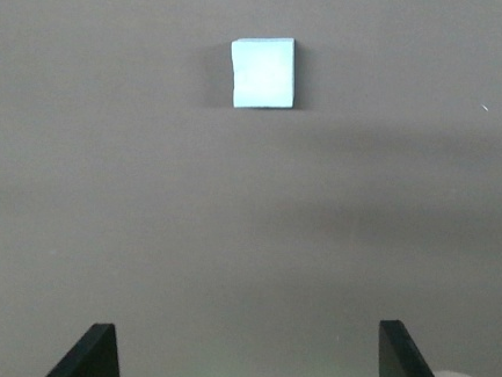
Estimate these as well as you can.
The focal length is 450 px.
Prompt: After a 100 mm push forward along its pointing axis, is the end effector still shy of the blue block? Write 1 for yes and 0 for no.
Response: 1

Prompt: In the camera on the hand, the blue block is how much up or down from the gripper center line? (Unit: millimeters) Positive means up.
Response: 154

